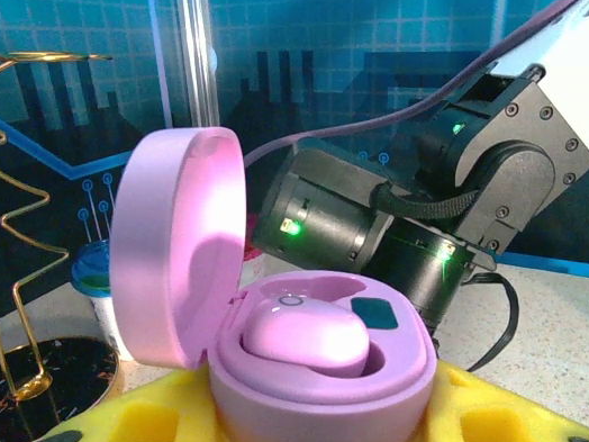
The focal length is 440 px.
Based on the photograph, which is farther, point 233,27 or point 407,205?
point 233,27

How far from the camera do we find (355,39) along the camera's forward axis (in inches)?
27.00

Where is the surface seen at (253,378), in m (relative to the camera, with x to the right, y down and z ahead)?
(-0.006, 0.023, 0.063)

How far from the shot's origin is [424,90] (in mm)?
665

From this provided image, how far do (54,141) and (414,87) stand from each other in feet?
1.710

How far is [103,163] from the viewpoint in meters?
0.675

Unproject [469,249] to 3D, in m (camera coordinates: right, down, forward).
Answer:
(0.093, 0.015, 0.228)

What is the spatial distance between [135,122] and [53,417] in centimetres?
47.9

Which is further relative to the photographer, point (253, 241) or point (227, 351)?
point (253, 241)

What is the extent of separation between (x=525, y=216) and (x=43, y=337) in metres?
0.529

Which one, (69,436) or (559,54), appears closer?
(69,436)

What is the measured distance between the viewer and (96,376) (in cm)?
41.9

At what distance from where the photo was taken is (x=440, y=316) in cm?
24.3

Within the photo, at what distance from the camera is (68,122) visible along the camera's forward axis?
24.24 inches

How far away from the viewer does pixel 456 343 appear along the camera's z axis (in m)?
0.468

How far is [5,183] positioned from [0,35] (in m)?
0.173

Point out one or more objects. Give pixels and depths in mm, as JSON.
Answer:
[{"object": "lilac charging case", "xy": [316, 408], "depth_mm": 59}]

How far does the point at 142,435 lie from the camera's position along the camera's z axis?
0.223 ft
